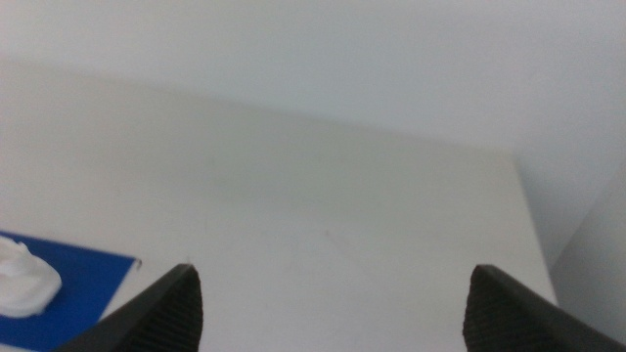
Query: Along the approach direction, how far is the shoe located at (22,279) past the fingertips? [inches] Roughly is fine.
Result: 8 in
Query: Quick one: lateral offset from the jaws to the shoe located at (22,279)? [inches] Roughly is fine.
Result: left by 9 in
